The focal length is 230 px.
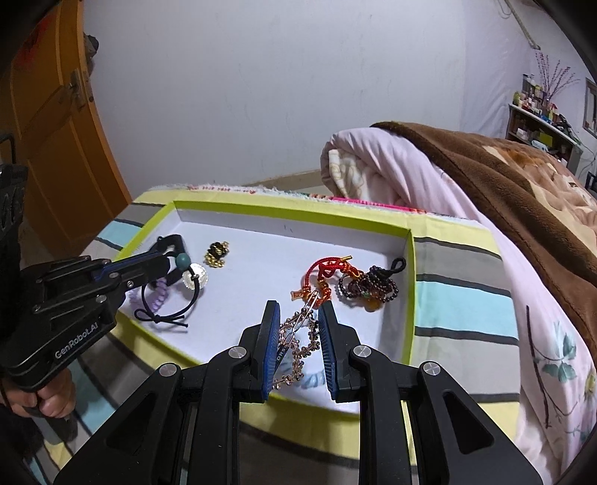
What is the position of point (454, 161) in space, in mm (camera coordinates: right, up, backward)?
(309, 174, -348)

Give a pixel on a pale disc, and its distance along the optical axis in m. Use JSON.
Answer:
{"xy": [195, 279], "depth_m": 0.180}

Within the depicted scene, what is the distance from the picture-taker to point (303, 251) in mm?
218

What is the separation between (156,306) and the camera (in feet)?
0.581

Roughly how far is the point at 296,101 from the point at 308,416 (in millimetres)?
1182

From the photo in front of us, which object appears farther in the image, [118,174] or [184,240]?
[118,174]

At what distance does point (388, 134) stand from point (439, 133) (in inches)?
5.07

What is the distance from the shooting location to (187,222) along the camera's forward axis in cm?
27.6

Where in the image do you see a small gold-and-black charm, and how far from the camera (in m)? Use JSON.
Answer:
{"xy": [216, 254], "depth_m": 0.212}

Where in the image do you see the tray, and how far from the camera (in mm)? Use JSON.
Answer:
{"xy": [409, 284], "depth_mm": 151}

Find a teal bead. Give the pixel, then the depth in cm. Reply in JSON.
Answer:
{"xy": [183, 258], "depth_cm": 17.8}

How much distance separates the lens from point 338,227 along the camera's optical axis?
0.681 ft

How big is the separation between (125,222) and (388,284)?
0.393m

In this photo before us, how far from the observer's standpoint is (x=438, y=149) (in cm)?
37.0

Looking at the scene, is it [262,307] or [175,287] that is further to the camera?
[175,287]

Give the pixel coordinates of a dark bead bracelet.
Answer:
[369,287]

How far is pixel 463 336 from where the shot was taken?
0.438 feet

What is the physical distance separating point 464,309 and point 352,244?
0.394 feet

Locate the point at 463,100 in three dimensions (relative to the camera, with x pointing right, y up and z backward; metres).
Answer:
(1.127, 1.018, -0.986)

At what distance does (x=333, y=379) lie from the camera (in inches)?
2.60

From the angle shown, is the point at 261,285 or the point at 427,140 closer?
the point at 261,285

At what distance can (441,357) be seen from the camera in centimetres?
12.7

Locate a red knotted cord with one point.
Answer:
[325,276]
